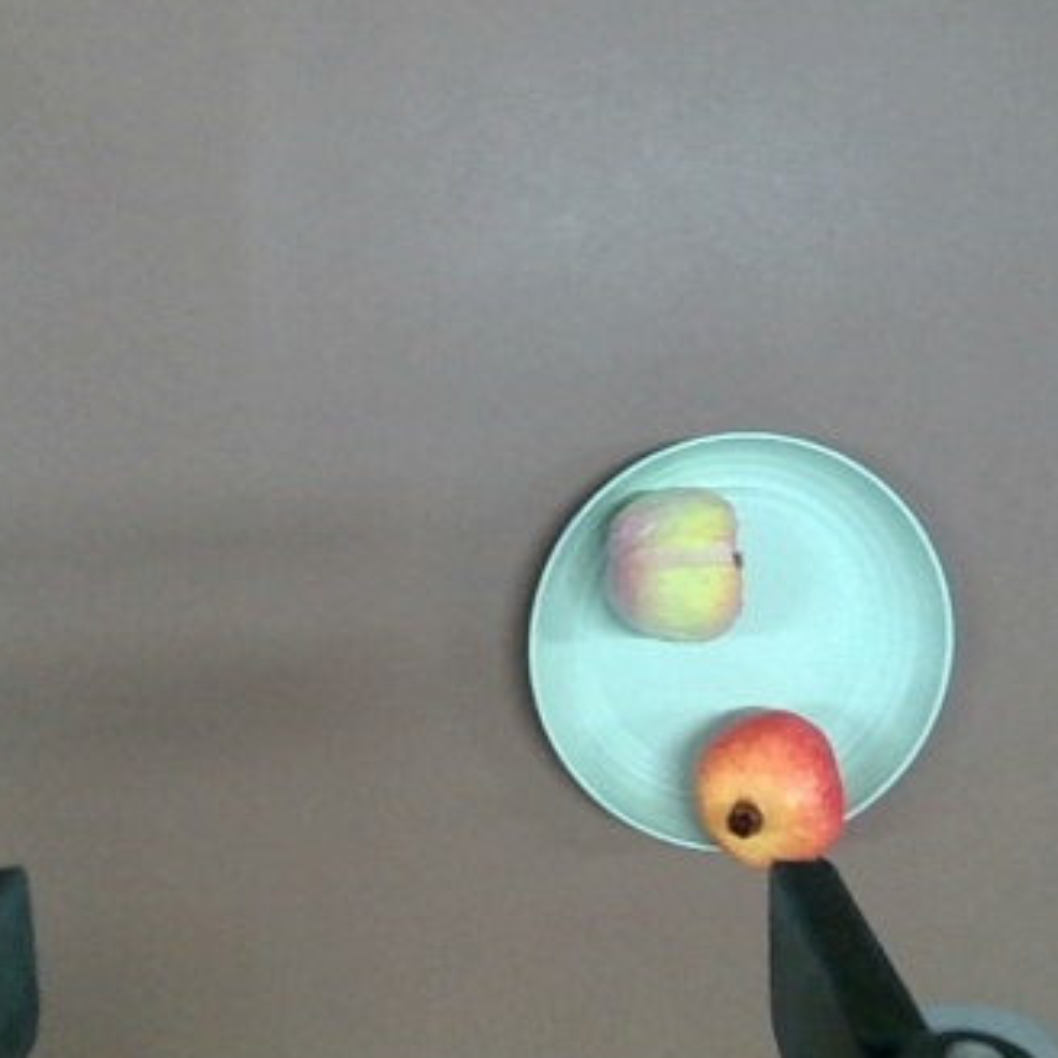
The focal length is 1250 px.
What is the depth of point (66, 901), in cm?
67.8
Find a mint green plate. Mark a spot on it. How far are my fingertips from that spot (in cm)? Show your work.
Where the fingertips would meet: pixel (402, 885), depth: about 16.4 cm
Mint green plate: pixel (846, 633), depth: about 67.0 cm
Ahead = object depth - fingertip depth = 67.0 - 16.4 = 50.6 cm
Right of the fingertips: about 20.5 cm
Down from the fingertips: about 4.9 cm
Total distance = sqrt(ahead^2 + right^2 + down^2) = sqrt(50.6^2 + 20.5^2 + 4.9^2) = 54.8 cm
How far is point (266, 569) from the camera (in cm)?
66.4
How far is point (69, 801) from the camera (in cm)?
67.3
